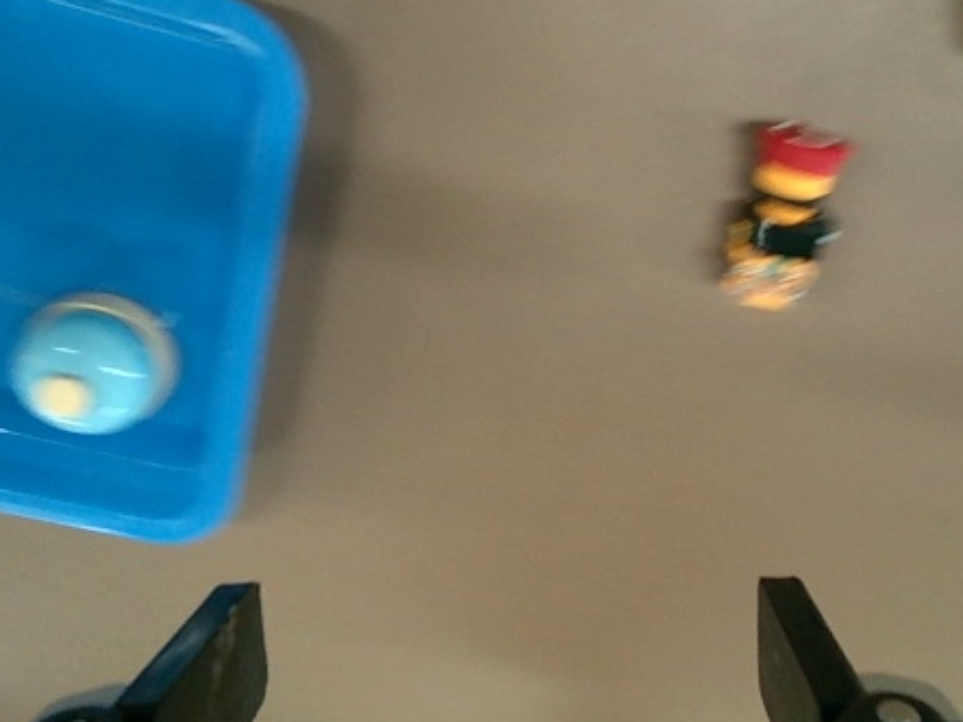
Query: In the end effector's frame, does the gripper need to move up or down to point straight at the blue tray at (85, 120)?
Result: up
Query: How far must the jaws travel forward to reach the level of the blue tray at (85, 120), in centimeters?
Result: 21.3 cm
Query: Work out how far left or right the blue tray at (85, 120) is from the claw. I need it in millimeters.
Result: left 195 mm
